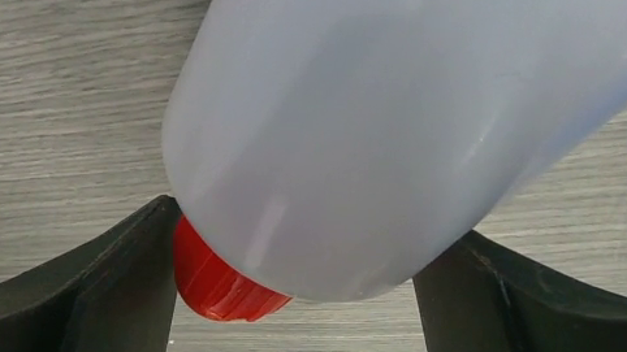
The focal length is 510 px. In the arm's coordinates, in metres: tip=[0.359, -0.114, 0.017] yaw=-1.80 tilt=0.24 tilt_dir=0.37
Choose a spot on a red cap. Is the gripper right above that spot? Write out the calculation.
Red cap: at (213, 285)
Spot straight below the gripper: (295, 206)
Gap right in the picture ≈ -0.014 m
Gap up in the picture ≈ 0.011 m (measured in the arm's xy plane; from this camera angle, the point appears below the landing spot)
Picture right, in the arm's axes = (cos(yaw), sin(yaw)) = (cos(-1.80), sin(-1.80)) = (-0.227, -0.974)
Picture up, in the arm's axes = (-sin(yaw), cos(yaw)) = (0.974, -0.227)
Move = gap right · picture right + gap up · picture up = -0.014 · (-0.227, -0.974) + 0.011 · (0.974, -0.227) = (0.014, 0.011) m
Target = tip + move = (0.359, -0.114) + (0.014, 0.011) = (0.373, -0.103) m
Length of the move = √(0.014² + 0.011²) = 0.018 m
Lined up (within 0.02 m)? 0.018 < 0.02, so yes
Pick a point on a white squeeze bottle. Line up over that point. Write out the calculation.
White squeeze bottle: at (435, 52)
Spot straight below the gripper: (295, 206)
Gap right in the picture ≈ 0.024 m
Gap up in the picture ≈ 0.076 m
Picture right, in the arm's axes = (cos(yaw), sin(yaw)) = (cos(-1.80), sin(-1.80)) = (-0.227, -0.974)
Picture up, in the arm's axes = (-sin(yaw), cos(yaw)) = (0.974, -0.227)
Move = gap right · picture right + gap up · picture up = 0.024 · (-0.227, -0.974) + 0.076 · (0.974, -0.227) = (0.069, -0.041) m
Target = tip + move = (0.359, -0.114) + (0.069, -0.041) = (0.428, -0.155) m
Length of the move = √(0.069² + (-0.041)²) = 0.080 m
Lined up to begin with (within 0.02 m)? 0.080 ≥ 0.02, so no
